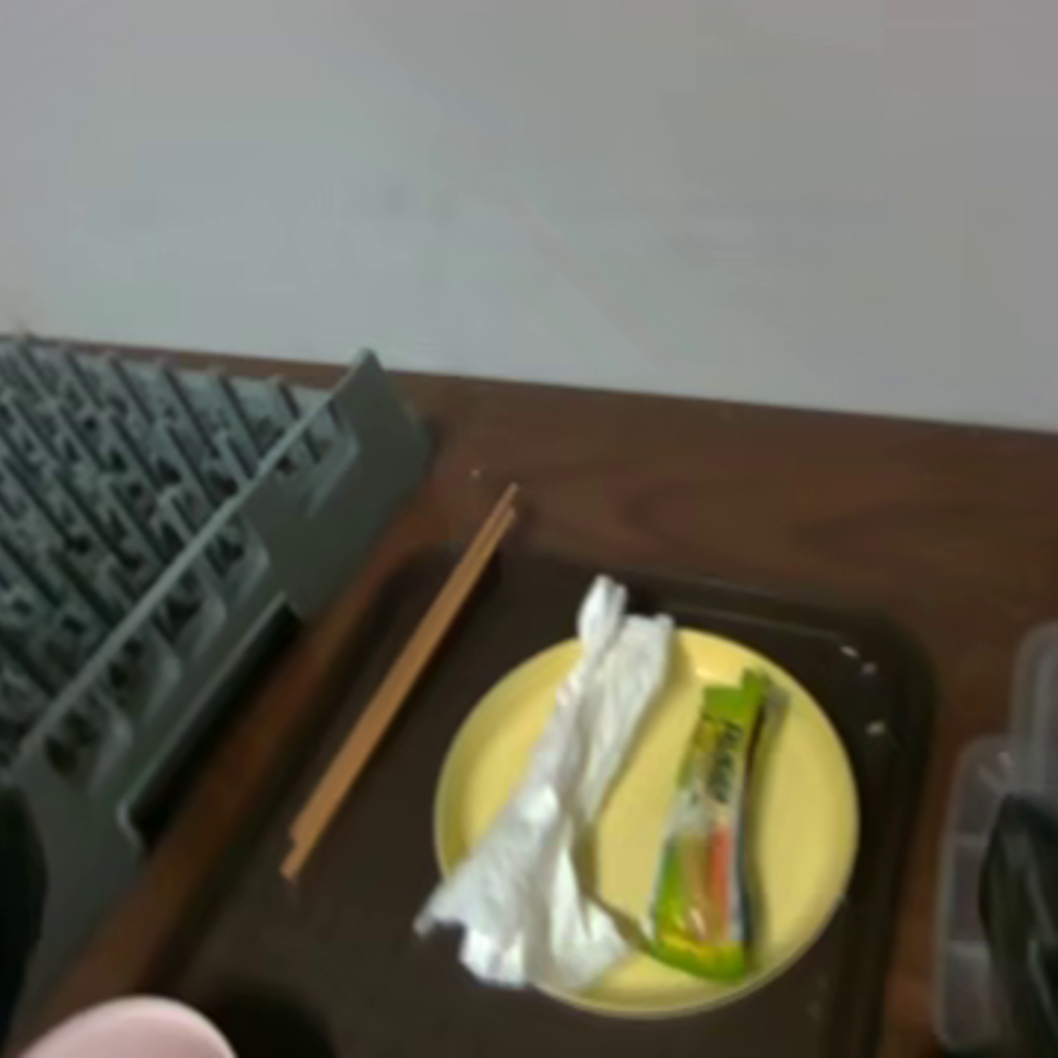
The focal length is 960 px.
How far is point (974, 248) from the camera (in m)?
0.49
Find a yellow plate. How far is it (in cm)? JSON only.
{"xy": [806, 821], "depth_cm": 41.1}
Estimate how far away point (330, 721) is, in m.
0.52
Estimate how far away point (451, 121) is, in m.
0.57
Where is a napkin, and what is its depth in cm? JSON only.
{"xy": [539, 927], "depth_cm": 38.9}
